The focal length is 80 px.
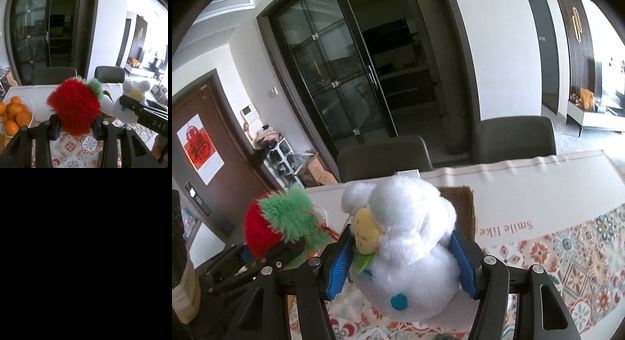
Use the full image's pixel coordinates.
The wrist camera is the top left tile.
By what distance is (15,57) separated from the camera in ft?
3.453

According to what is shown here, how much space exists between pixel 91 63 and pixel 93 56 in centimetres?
13.9

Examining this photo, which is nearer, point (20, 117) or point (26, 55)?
point (20, 117)

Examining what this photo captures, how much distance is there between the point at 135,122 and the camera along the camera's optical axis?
0.120m

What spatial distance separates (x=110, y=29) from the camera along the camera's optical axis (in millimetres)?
1101

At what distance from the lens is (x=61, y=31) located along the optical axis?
2.541m

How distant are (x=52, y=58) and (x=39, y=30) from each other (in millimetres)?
1826

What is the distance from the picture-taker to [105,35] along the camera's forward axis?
1.164 m

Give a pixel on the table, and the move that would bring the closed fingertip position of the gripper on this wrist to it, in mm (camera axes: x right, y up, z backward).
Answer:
(36,93), offset (-325, -22, -357)

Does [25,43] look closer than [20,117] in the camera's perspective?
No

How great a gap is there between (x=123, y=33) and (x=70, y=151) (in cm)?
176.8

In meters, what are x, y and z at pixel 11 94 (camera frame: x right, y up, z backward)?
(-0.558, -0.077, -0.416)

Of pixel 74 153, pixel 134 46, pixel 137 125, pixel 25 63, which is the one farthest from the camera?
pixel 134 46

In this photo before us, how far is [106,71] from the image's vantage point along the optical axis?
0.718m

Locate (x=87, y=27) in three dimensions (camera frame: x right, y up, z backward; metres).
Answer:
(0.096, 1.030, -1.182)

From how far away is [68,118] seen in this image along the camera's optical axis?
0.255 feet

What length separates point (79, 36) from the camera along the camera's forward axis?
4.272 feet

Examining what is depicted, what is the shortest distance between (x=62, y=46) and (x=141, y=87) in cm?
322.1
